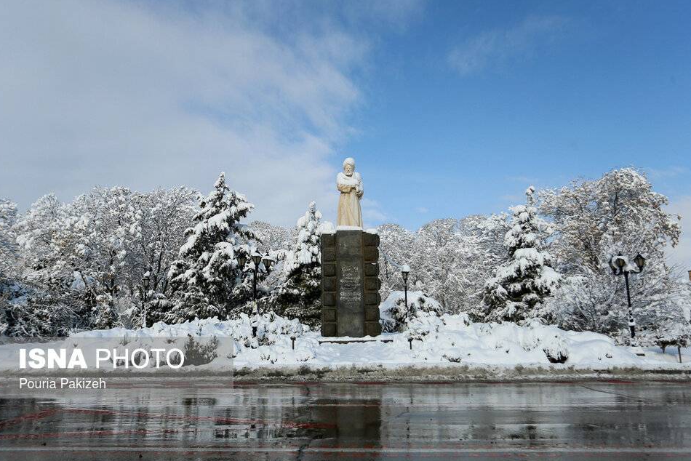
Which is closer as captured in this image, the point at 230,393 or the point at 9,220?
the point at 230,393

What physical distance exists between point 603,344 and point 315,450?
12.4 metres

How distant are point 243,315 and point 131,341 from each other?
18.0 feet

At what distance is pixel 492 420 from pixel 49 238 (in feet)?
128

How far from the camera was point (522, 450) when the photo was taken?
551 centimetres

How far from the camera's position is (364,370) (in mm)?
13754

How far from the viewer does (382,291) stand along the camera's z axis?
51518mm

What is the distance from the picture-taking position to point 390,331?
77.1ft

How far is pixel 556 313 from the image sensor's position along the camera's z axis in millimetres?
18885

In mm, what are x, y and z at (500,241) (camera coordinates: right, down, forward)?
(12681, 871, 37192)

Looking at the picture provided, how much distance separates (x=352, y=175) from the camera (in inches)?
822

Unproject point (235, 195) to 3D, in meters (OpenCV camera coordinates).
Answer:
(-7.84, -2.50, 32.11)

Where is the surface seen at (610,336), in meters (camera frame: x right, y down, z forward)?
(10.01, 4.00, 17.14)

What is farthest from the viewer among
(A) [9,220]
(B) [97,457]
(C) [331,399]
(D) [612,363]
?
(A) [9,220]

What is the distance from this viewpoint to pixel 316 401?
9339mm

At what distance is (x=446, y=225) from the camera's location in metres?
59.0

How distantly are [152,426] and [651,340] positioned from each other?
16291 mm

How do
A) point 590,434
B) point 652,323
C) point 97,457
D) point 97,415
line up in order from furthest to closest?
1. point 652,323
2. point 97,415
3. point 590,434
4. point 97,457

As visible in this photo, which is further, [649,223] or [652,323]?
[649,223]

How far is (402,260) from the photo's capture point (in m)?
55.7

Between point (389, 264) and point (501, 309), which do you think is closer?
point (501, 309)

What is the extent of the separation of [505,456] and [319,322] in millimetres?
22299

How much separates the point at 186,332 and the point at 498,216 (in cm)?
2870
